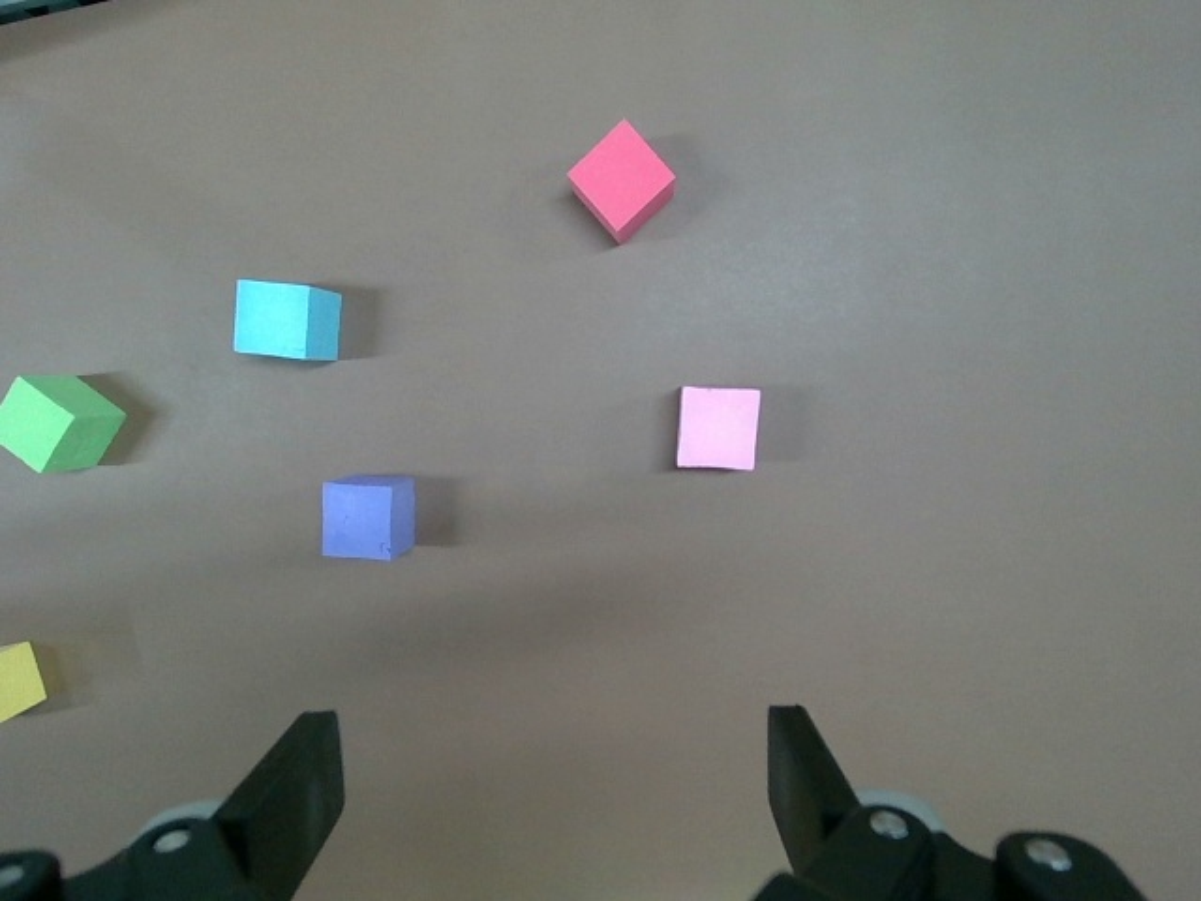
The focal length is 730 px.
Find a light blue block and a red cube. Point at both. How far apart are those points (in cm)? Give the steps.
Light blue block: pixel (286, 318), depth ≈ 58.2 cm
Red cube: pixel (622, 179), depth ≈ 54.7 cm
Difference in the image plane ≈ 28.7 cm
Depth difference = 58.2 - 54.7 = 3.5 cm
Distance = √(difference in the image plane² + depth difference²) = √(28.7² + 3.5²) = 28.9 cm
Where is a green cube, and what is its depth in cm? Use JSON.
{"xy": [60, 421], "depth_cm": 59.8}
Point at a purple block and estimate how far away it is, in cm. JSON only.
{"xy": [366, 517], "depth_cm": 56.7}
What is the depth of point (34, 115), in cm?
64.5
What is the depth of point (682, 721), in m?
0.654
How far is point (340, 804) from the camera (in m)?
0.154
